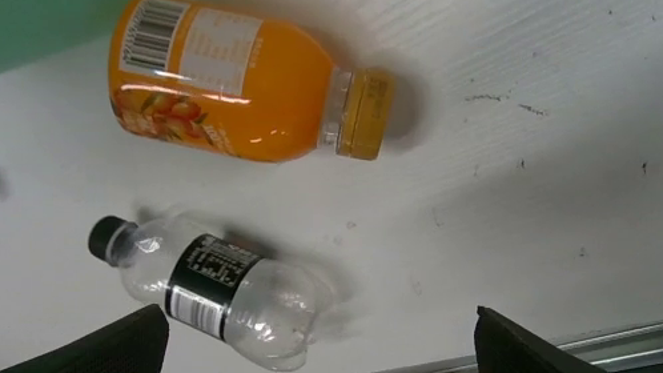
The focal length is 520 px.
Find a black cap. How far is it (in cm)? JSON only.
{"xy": [105, 235], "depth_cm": 32.4}
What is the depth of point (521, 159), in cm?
24.3
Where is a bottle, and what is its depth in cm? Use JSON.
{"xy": [205, 76], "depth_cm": 20.5}
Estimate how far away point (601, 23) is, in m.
0.203
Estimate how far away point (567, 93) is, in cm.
22.1
